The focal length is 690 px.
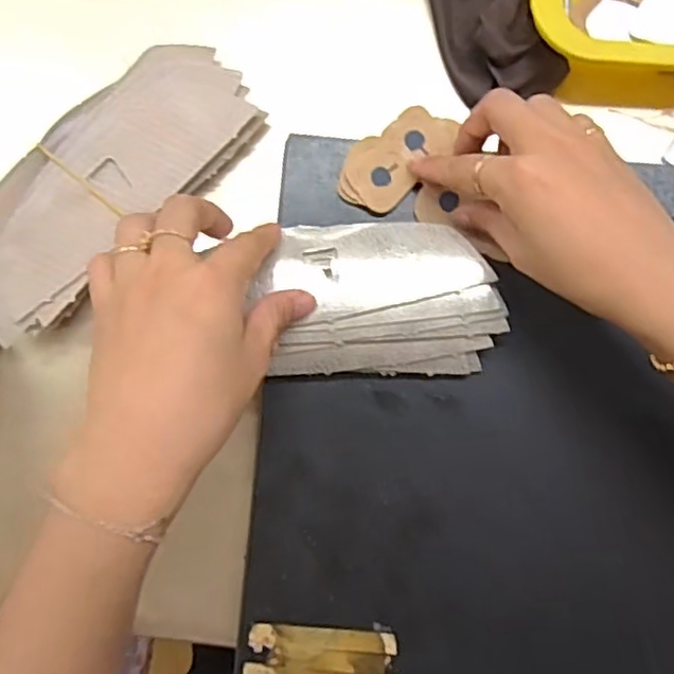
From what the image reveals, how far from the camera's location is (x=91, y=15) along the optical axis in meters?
0.430

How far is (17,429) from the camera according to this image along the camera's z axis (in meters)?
0.413

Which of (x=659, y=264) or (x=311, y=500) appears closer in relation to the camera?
(x=659, y=264)

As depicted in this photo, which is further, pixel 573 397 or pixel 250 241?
pixel 573 397

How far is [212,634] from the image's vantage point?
1.264ft

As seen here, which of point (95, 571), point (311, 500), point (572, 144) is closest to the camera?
point (95, 571)

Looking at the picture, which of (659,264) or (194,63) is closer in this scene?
(659,264)

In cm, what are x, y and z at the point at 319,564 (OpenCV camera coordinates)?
(-0.9, 12.0, 37.5)

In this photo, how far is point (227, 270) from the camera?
0.298 metres

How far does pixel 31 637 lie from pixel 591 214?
287mm

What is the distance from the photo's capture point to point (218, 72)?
1.302ft

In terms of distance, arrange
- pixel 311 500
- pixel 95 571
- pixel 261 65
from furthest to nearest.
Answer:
1. pixel 261 65
2. pixel 311 500
3. pixel 95 571

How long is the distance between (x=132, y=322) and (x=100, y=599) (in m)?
0.108

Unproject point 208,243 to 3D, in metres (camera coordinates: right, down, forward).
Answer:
(-0.066, -0.049, 0.360)

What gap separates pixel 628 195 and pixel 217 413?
20.2 centimetres

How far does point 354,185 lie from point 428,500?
176mm

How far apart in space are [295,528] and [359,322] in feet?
0.378

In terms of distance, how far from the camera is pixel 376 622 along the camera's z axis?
372 mm

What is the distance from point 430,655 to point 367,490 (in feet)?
0.296

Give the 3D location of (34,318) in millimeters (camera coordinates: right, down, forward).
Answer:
(-166, -11, 390)

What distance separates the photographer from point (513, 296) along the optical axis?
1.249 feet

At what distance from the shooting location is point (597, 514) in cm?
38.2

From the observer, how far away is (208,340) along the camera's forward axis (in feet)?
0.934
